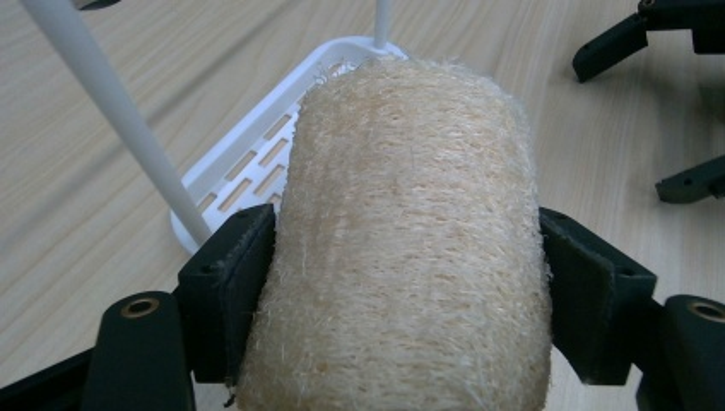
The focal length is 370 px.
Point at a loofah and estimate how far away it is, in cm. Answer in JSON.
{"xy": [400, 321], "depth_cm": 5.8}
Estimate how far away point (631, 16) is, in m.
0.219
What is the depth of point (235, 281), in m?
0.068
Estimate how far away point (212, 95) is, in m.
0.225
